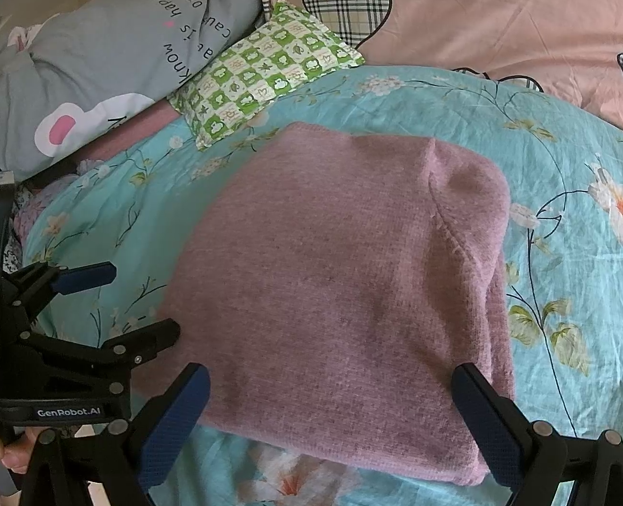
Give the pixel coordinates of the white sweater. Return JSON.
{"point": null}

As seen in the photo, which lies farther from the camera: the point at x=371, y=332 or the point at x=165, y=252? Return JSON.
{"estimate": "point at x=165, y=252"}

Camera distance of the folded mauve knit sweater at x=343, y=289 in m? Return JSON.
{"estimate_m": 0.144}

